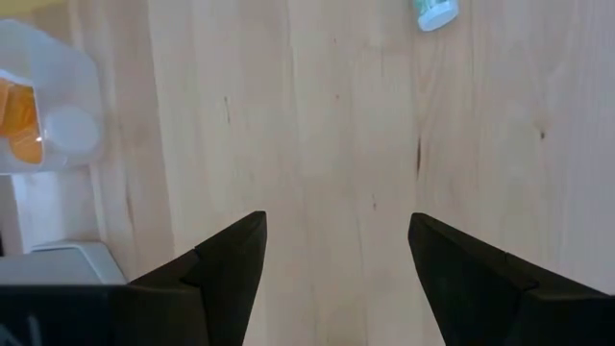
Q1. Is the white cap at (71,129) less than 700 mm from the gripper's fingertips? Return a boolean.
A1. true

